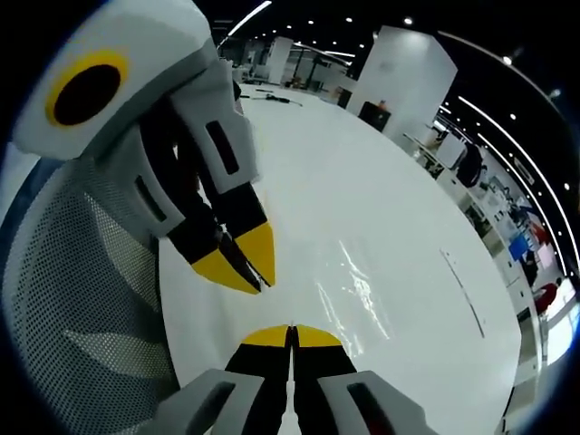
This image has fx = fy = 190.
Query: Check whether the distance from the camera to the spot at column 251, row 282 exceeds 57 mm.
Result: yes
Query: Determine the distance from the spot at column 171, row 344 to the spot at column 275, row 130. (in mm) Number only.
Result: 594
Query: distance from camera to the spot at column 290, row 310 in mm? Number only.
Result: 206
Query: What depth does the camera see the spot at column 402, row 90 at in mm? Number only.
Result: 1615
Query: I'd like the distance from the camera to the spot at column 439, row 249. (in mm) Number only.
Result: 391
